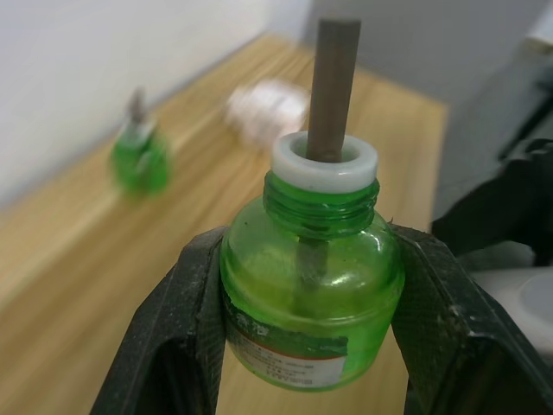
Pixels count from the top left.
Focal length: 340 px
Depth estimate for point x=145, y=186, please.
26.2 cm
Depth estimate for the green bottle at x=311, y=285, please.
6.8 cm
Depth estimate for point x=149, y=316, please.
6.2 cm
Depth estimate for point x=420, y=390, please.
7.0 cm
Depth estimate for point x=177, y=213, please.
27.0 cm
Depth estimate for point x=42, y=252, please.
22.1 cm
Need the farther of point x=390, y=292 and point x=111, y=220 from the camera.
point x=111, y=220
